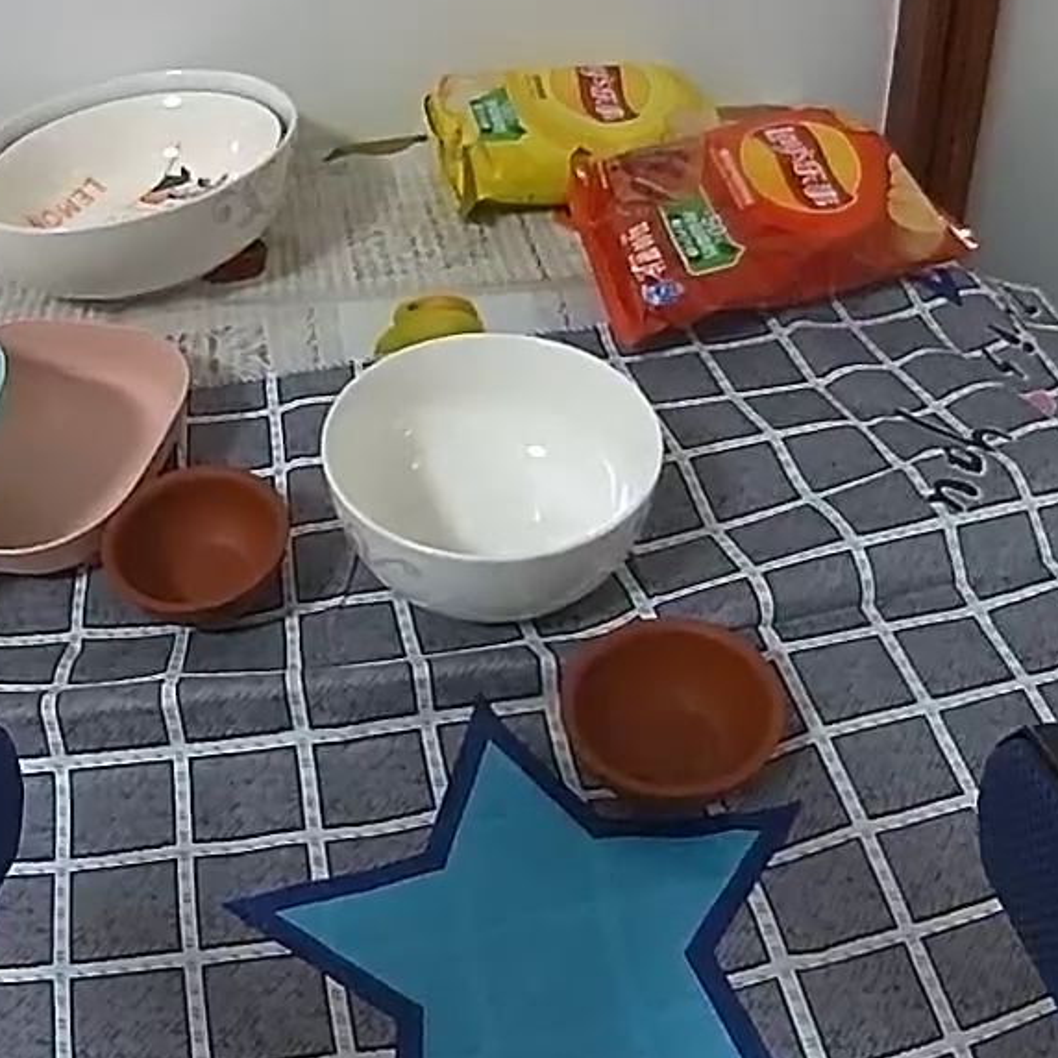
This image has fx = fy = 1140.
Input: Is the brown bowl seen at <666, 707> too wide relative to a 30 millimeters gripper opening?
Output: yes
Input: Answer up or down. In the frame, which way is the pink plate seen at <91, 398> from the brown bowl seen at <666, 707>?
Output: up
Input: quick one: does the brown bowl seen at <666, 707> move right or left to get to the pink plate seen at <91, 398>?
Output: left
